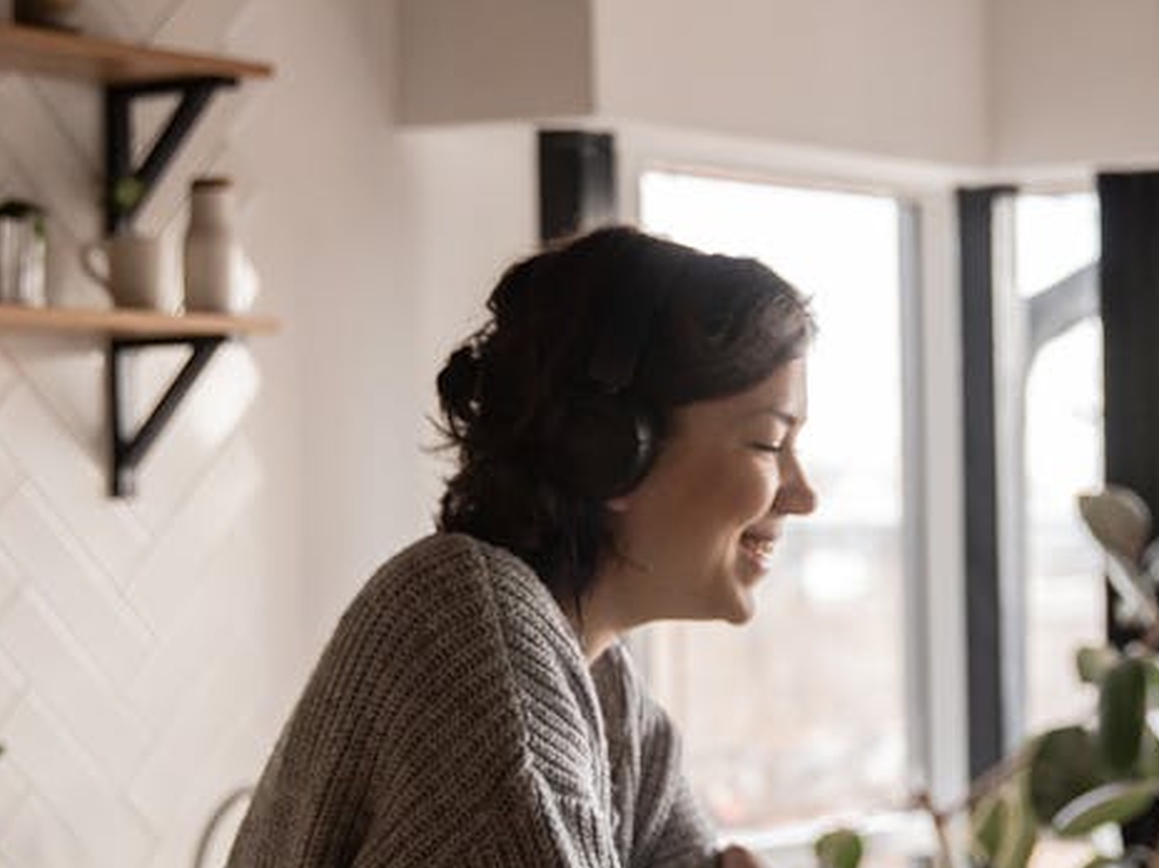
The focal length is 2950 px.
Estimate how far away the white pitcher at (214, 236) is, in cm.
336.7
